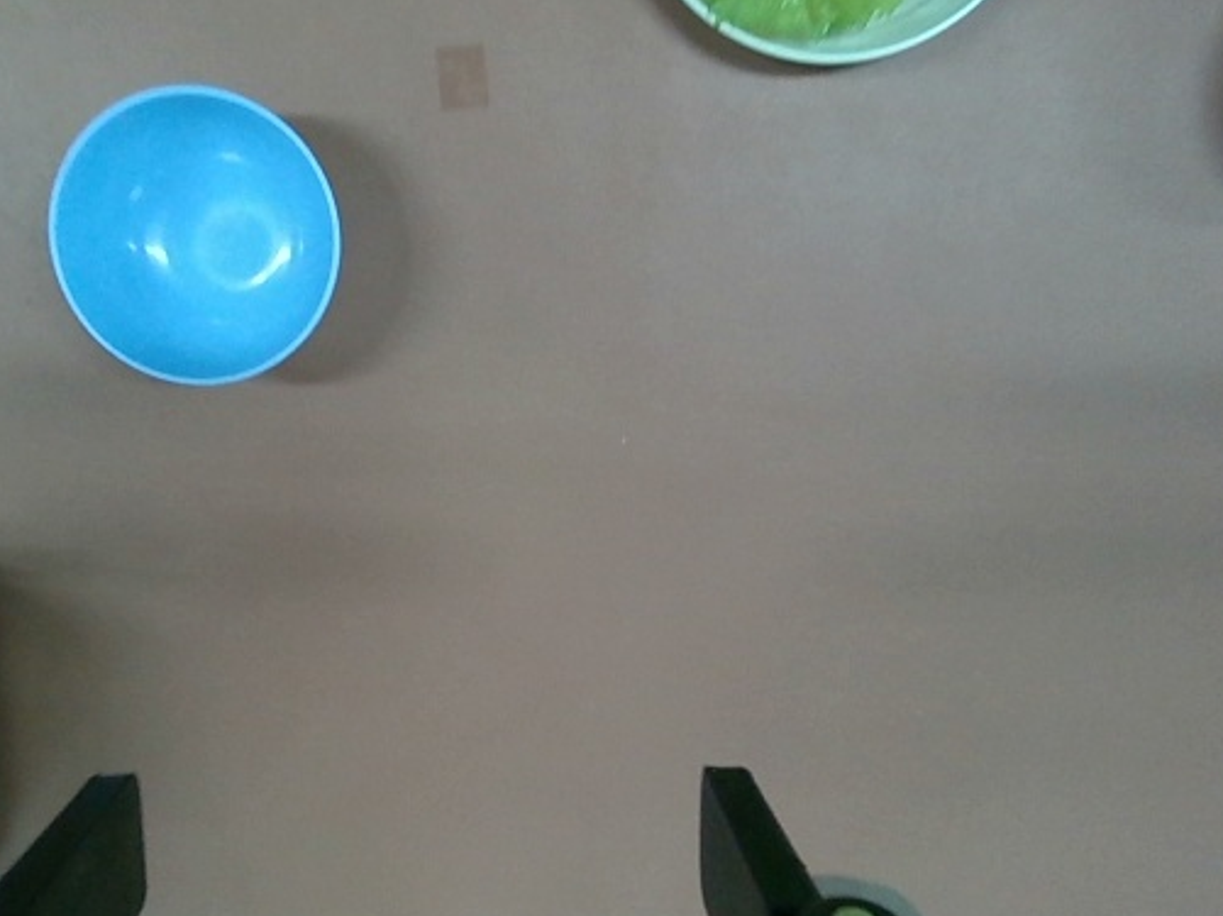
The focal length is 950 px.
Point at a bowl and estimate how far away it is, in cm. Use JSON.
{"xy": [194, 211], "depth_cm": 47.6}
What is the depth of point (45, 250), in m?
0.491
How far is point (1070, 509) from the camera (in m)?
0.502
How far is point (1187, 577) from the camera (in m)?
0.508
